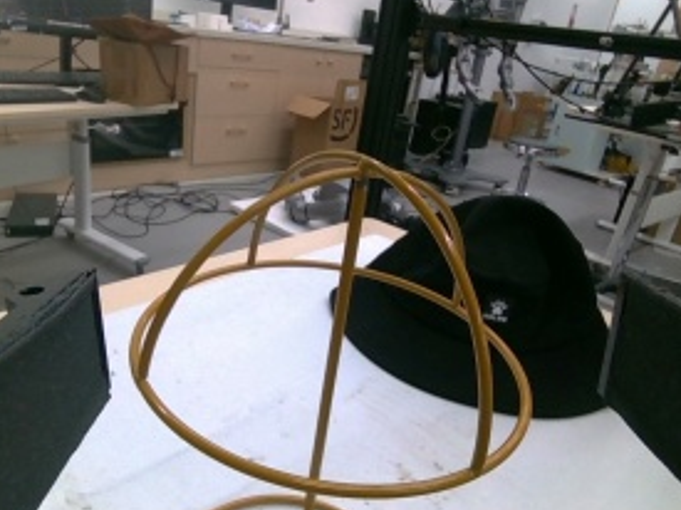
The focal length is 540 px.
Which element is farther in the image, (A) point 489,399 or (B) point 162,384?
(B) point 162,384

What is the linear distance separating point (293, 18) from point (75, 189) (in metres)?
2.188

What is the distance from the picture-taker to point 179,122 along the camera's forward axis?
301.8 centimetres

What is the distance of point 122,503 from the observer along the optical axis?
13.31 inches

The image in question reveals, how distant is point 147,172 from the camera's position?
2.902 meters

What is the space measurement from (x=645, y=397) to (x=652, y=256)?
10.960 ft

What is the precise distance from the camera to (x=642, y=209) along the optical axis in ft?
7.649

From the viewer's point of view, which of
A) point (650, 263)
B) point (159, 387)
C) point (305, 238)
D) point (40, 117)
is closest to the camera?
point (159, 387)

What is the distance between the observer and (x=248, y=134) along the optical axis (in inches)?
128.11

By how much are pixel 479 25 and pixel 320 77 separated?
7.277ft

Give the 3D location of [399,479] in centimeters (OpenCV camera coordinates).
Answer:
(4.4, 16.9, 40.5)

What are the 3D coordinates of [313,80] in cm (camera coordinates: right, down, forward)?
(-18.2, -111.7, 346.0)

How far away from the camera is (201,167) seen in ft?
10.162

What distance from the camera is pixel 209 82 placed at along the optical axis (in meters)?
2.935

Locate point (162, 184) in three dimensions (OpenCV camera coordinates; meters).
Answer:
(-1.013, -0.400, 2.985)

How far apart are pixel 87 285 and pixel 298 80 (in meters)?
3.484

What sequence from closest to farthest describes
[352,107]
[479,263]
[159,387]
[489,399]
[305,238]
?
[489,399] → [159,387] → [479,263] → [305,238] → [352,107]

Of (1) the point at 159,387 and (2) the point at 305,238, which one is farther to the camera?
(2) the point at 305,238

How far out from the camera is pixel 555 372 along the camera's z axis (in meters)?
0.545

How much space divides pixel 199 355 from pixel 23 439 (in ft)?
1.498

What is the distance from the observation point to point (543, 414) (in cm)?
50.4

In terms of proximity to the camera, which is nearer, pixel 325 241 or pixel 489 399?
pixel 489 399

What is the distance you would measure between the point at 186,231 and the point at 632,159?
3254 mm
